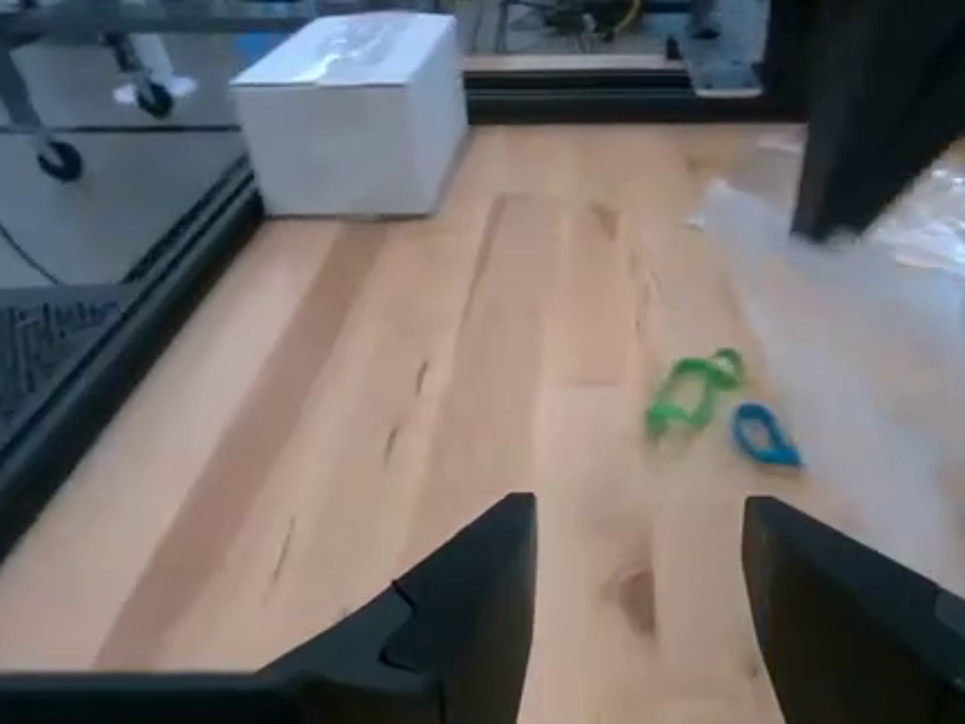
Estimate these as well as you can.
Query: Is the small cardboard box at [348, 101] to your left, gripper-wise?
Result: yes
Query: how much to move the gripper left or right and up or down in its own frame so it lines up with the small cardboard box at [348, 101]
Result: 140 mm left and 80 mm up
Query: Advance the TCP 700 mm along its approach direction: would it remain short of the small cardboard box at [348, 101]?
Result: no
